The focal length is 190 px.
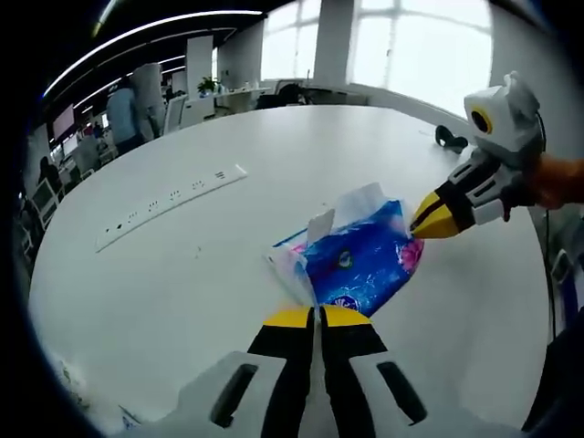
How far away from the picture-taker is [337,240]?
0.154 m

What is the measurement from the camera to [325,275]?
14.9 centimetres

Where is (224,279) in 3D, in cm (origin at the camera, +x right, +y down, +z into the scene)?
(-7.9, 5.0, 15.9)

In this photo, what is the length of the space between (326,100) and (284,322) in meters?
2.426

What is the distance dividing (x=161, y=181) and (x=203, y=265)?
0.814ft

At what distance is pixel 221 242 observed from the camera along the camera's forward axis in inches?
7.49

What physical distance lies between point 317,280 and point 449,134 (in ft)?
2.784

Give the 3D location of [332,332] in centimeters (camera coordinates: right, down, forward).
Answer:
(1.0, 4.9, 7.7)

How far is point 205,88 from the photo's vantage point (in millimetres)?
2201

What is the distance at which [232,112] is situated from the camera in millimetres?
3081

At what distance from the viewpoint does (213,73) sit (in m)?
3.682

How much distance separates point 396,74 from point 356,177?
86.78 inches

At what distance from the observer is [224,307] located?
0.140 metres

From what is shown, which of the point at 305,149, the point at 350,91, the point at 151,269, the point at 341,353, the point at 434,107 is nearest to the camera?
the point at 341,353

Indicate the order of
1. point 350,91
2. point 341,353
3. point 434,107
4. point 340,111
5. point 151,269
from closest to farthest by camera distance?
1. point 341,353
2. point 151,269
3. point 340,111
4. point 434,107
5. point 350,91

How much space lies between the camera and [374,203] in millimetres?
183

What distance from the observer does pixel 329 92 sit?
6.094 feet

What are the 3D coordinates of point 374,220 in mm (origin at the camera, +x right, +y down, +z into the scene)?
(61, -4, 177)

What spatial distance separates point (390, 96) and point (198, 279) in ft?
7.760

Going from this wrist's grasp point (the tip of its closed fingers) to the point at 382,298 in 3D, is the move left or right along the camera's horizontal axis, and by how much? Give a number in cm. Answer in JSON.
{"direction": "right", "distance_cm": 6.4}

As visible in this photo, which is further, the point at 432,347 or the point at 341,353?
the point at 432,347

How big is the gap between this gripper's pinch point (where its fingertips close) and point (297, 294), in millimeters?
28

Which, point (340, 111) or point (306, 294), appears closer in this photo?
point (306, 294)

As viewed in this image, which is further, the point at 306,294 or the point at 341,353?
the point at 306,294

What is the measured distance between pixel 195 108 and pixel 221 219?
2.928m

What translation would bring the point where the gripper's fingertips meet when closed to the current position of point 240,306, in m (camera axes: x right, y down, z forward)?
(-0.056, 0.017, 0.018)

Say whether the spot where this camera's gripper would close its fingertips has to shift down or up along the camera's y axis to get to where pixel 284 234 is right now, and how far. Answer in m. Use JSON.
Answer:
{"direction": "up", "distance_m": 0.040}
